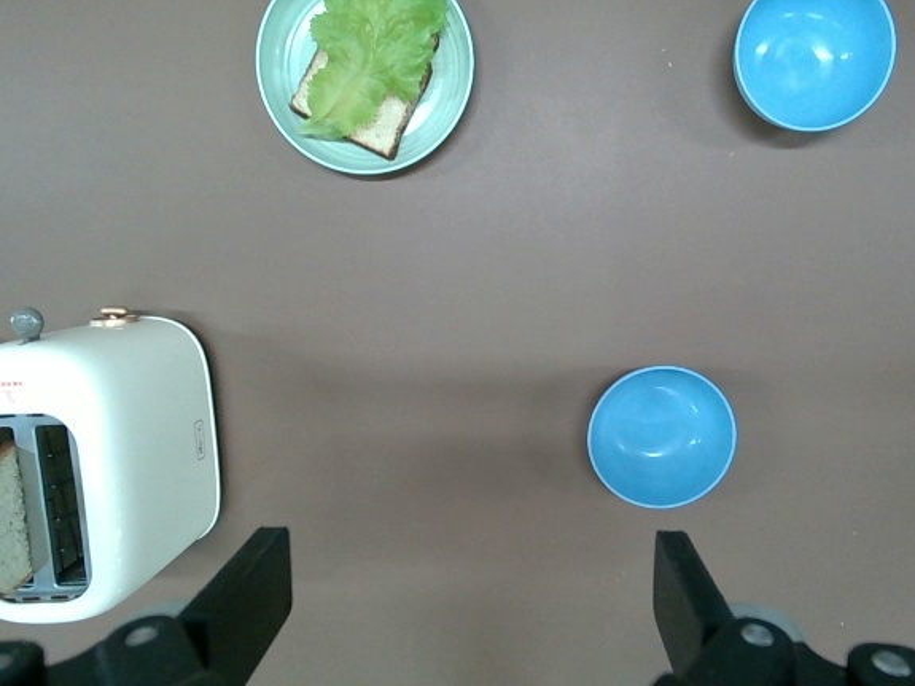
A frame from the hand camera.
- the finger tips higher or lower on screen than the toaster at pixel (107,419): lower
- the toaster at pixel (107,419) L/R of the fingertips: left
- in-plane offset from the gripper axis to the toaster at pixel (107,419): 0.30 m left and 0.05 m down
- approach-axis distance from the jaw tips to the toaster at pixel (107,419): 0.30 m
